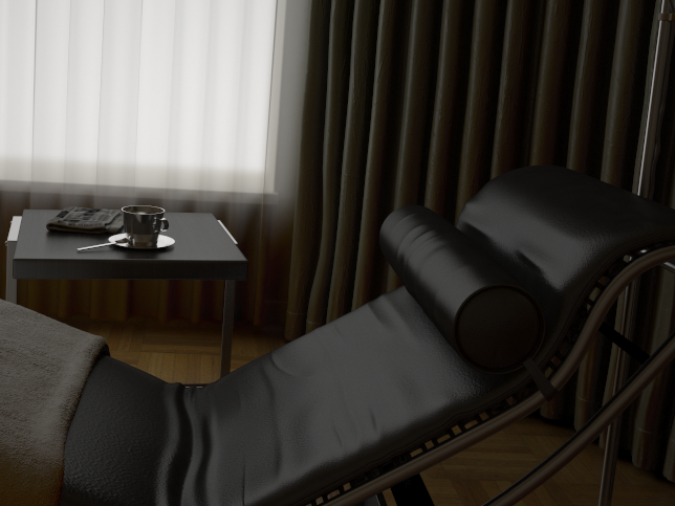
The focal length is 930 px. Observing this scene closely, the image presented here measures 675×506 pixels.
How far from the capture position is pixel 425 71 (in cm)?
260

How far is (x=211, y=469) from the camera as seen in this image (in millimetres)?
1470

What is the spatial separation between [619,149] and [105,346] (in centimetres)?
137

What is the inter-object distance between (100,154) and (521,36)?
53.3 inches

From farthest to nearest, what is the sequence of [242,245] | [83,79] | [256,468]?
[242,245], [83,79], [256,468]

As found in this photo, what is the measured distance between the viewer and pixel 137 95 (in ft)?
9.49

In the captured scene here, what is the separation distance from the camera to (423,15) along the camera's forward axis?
2562 millimetres

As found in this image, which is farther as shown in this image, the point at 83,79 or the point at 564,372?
the point at 83,79

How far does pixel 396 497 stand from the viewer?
153cm

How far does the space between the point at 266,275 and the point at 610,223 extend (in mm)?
1855

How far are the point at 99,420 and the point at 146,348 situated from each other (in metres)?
1.44

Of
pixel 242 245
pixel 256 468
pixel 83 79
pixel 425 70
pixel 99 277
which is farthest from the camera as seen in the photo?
pixel 242 245

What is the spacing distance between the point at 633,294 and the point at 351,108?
3.76 ft

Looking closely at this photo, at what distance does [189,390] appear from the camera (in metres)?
1.80

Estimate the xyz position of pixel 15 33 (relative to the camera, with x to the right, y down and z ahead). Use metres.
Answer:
(-1.01, -0.69, 2.81)

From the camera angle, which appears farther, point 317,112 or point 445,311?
point 317,112

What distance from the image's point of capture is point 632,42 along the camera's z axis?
2298 mm

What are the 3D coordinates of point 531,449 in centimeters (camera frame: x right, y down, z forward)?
(49, 50, 247)

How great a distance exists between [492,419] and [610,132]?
1269mm

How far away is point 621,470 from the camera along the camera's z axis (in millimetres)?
2400

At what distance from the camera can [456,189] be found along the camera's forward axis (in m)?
2.67

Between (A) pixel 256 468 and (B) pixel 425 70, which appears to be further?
(B) pixel 425 70

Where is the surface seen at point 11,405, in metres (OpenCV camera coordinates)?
(-0.48, 0.23, 1.36)
